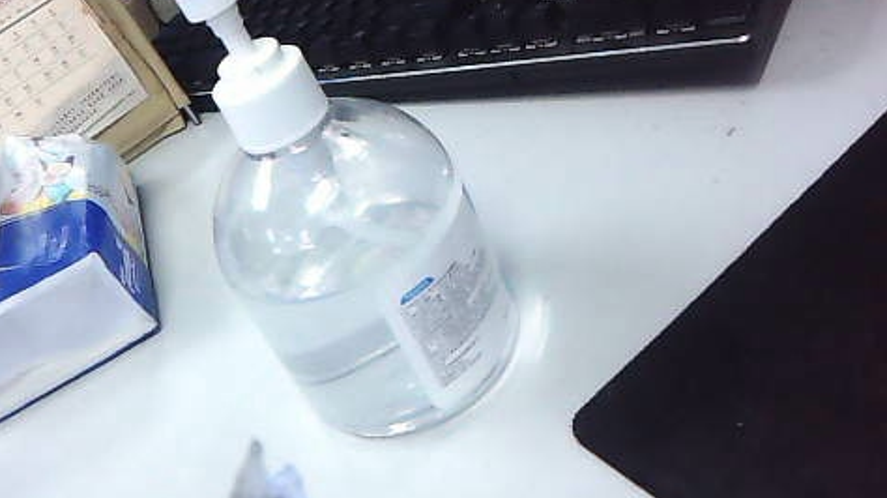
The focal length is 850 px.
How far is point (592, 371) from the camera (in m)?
0.274
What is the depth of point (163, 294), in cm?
41.8
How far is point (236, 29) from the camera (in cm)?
24.1
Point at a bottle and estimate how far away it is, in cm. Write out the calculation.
Pixel: (363, 278)
Endpoints: (214, 235), (423, 126)
Size in pixels = √((423 - 214)² + (235 - 126)²) = 236 px
True size ≈ 7.5 cm
Distance = focal length · true size / size in pixels = 850 · 7.5 / 236 = 27.0 cm
